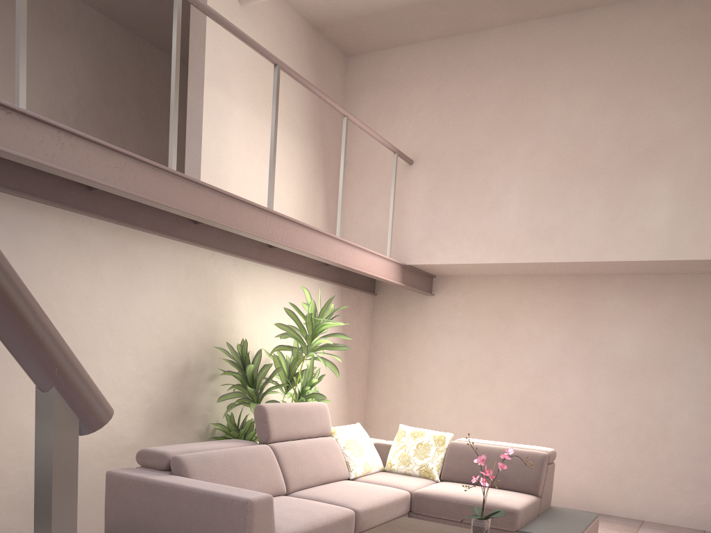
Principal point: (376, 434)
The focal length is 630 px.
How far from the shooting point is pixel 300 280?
5.79 meters

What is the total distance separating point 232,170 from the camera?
5000mm

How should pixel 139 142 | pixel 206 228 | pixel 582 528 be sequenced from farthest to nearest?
1. pixel 139 142
2. pixel 206 228
3. pixel 582 528

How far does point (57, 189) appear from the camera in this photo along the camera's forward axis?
363cm

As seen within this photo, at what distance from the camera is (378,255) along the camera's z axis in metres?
5.56

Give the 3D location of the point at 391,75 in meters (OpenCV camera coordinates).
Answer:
(0.14, -3.43, 6.01)

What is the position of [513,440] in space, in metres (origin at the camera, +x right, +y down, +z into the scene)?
(1.38, 0.06, 6.36)

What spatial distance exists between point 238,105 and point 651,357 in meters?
4.12

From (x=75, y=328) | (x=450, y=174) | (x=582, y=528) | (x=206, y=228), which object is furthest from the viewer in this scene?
(x=450, y=174)

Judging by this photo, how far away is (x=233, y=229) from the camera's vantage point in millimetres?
3917

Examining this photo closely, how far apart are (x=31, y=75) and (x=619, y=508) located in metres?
6.37

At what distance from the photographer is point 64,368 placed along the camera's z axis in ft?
2.11

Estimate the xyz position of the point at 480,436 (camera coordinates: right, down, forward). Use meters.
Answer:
(1.07, 0.02, 6.52)

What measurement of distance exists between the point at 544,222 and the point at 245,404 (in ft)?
9.78

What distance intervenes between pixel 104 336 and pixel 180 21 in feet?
6.08

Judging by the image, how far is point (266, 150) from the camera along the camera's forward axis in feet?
17.5

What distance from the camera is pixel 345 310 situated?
6.53m

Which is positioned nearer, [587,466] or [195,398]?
[195,398]

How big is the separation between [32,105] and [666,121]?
5174 mm

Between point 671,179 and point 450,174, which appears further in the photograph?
point 450,174

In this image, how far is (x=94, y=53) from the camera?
571 cm

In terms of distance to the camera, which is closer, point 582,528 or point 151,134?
point 582,528

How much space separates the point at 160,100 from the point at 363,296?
9.28 feet
